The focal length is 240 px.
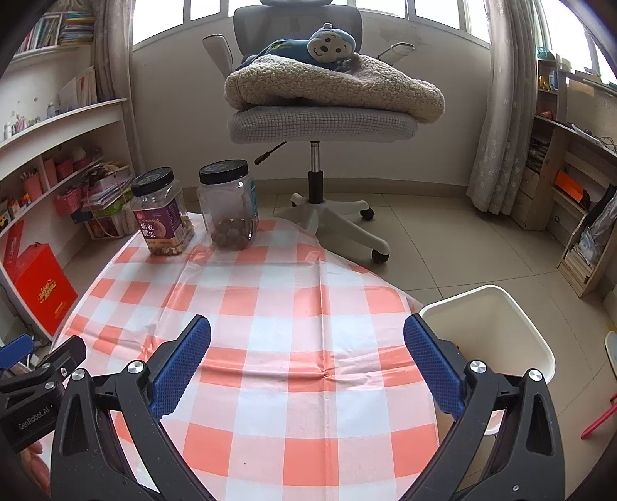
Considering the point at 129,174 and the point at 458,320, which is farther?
the point at 129,174

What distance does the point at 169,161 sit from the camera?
114.2 centimetres

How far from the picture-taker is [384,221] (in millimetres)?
1054

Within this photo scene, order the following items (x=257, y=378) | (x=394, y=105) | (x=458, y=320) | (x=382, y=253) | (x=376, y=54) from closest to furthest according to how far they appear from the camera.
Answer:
1. (x=257, y=378)
2. (x=458, y=320)
3. (x=394, y=105)
4. (x=382, y=253)
5. (x=376, y=54)

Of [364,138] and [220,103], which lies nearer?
[364,138]

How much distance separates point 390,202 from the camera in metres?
1.22

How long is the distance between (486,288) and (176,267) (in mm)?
580

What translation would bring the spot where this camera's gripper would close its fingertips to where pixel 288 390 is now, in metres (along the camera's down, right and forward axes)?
(0.121, -0.024, 0.107)

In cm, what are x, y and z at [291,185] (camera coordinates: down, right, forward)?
(-37.3, -9.8, 129.5)

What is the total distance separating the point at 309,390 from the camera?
9.26 inches

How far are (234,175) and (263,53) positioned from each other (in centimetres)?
46.6

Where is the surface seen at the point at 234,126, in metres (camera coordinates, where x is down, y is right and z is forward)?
(-0.263, -0.156, 0.433)

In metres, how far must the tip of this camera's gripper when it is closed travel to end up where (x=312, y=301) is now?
0.22

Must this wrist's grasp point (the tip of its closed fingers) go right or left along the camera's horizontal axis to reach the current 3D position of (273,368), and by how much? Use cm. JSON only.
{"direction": "left", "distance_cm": 4.3}

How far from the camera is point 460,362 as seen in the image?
6.8 centimetres

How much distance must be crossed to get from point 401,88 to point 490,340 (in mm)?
580

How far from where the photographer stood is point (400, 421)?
0.641 ft

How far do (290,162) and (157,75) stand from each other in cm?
96.8

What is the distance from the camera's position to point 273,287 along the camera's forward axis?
370 mm

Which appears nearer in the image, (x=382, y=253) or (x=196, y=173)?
(x=382, y=253)

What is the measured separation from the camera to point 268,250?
0.45 m

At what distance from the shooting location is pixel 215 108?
3.309 ft

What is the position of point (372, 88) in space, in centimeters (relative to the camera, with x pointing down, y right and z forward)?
(-35.4, 13.8, 41.3)

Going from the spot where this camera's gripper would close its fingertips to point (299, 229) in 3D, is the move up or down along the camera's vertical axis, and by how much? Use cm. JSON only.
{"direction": "up", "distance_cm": 8.5}

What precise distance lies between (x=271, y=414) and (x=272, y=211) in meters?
1.03

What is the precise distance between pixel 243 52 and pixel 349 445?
1.05 meters

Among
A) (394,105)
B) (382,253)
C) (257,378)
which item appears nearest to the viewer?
(257,378)
